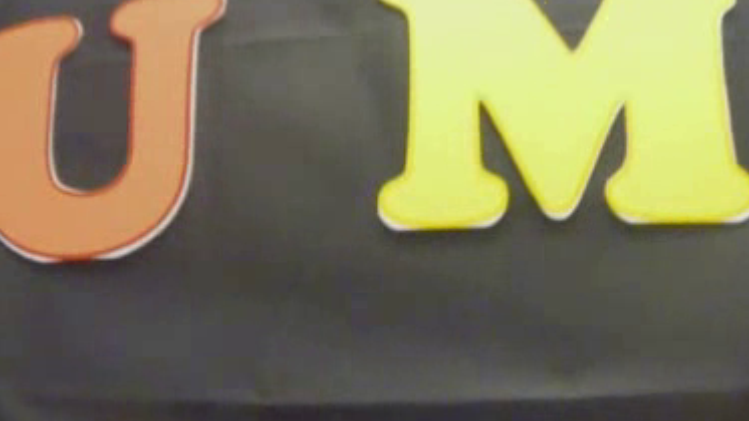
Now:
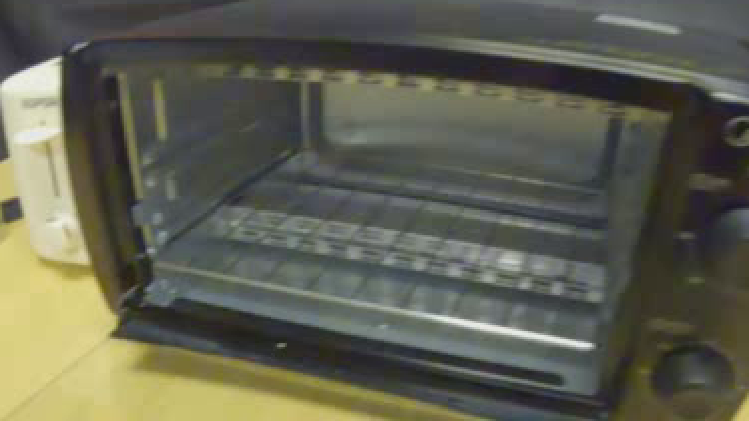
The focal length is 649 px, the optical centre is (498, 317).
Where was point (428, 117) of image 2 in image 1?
out of view
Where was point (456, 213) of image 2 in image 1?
out of view
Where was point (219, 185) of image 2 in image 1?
out of view
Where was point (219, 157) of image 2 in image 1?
out of view
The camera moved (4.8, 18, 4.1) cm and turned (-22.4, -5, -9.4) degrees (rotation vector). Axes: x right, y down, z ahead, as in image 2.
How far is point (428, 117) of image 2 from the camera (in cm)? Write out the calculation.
Match in image 1: out of view, so can't triangulate
Depth ≈ 46.7 cm
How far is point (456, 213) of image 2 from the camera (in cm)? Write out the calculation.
Match in image 1: out of view, so can't triangulate
Depth ≈ 42.2 cm
